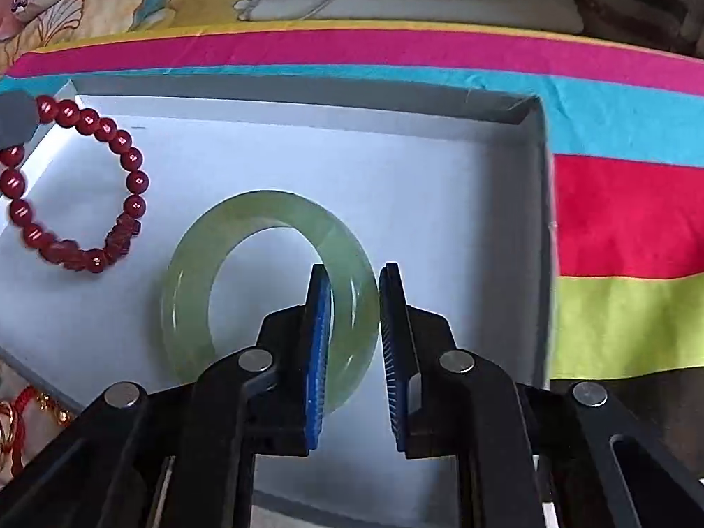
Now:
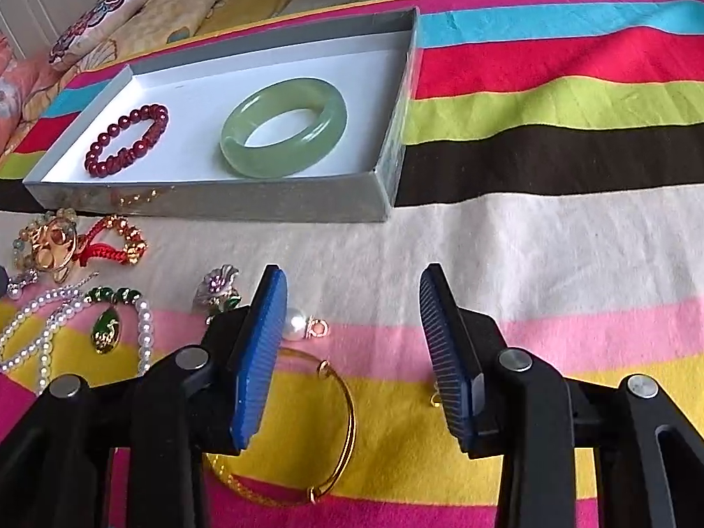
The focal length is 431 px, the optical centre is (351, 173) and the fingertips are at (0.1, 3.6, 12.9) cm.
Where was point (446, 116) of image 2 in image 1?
[573, 321]
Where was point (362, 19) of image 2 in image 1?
[445, 93]
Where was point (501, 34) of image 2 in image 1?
[628, 143]
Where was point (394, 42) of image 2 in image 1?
[486, 135]
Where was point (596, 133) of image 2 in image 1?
out of view
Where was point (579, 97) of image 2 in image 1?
out of view
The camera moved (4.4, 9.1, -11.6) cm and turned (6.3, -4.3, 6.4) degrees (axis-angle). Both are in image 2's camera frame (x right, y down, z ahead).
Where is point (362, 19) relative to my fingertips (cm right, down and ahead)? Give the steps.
Match in image 1: (445, 93)
Lens distortion: small
With the camera's turn undone = (445, 93) rotated by (-6.3, 4.3, -6.4) degrees = (471, 128)
Shift in x = 471 - 362 = 109 px
Pixels from centre = 471 - 351 = 120 px
Depth = (focal length * move right - pixels from centre * move ahead) / shift = (431 * 4.4 - 120 * (-11.6)) / 109 = (1896.4 - (-1392)) / 109 = 3288.4 / 109 = 30.2 cm
Right of the camera ≈ 0.7 cm
Down from the camera ≈ -11.2 cm
From the fingertips = (right, down, depth) - fingertips = (0.7, -11.2, 30.2) - (0.1, 3.6, 12.9) = (0.6, -14.8, 17.3) cm
Between the fingers? no
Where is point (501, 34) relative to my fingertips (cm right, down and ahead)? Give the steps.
Match in image 1: (628, 143)
Lens distortion: too large to triangulate
Depth by eye ≈ 29.3 cm
Right of the camera ≈ 11.1 cm
Down from the camera ≈ -10.2 cm
From the fingertips = (right, down, depth) - fingertips = (11.1, -10.2, 29.3) - (0.1, 3.6, 12.9) = (11.0, -13.8, 16.4) cm
Between the fingers? no
